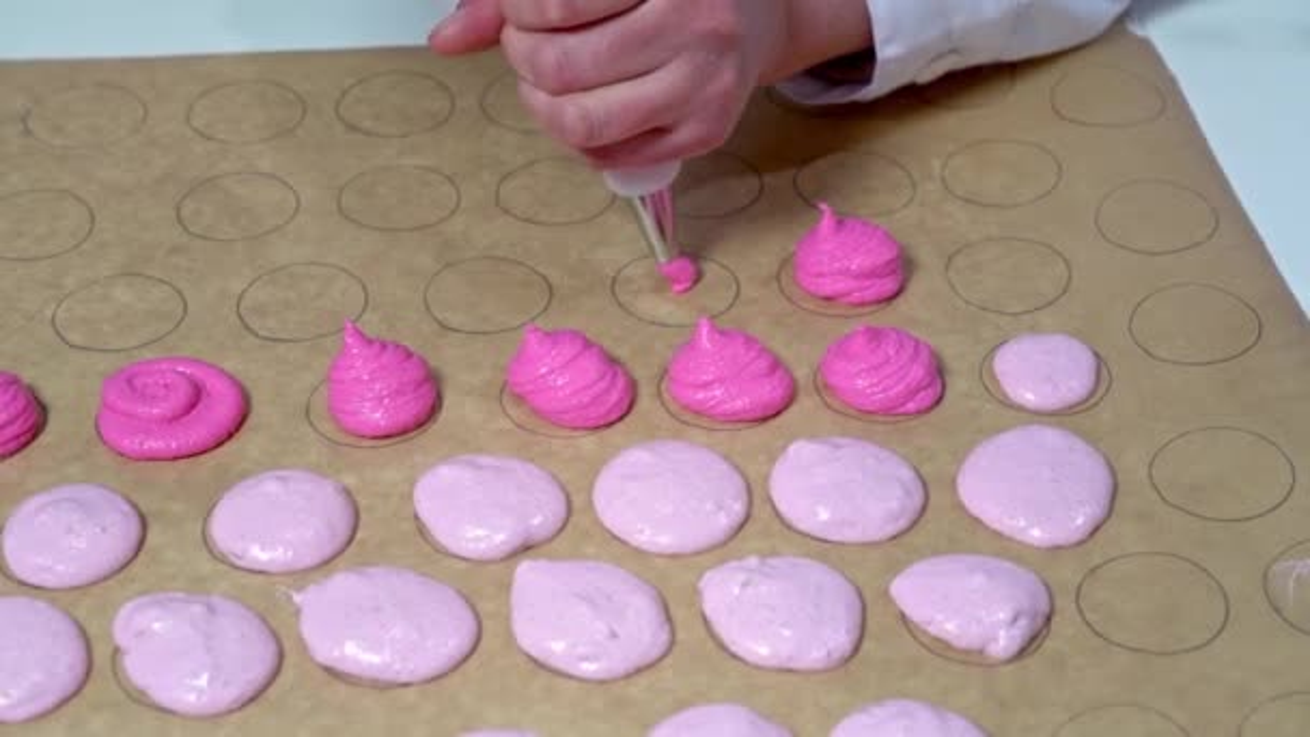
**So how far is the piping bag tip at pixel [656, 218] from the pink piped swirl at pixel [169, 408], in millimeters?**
144 mm

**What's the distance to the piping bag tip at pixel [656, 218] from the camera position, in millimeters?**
719 mm

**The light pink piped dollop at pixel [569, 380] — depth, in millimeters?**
674 mm

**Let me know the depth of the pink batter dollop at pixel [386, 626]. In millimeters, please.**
625 mm

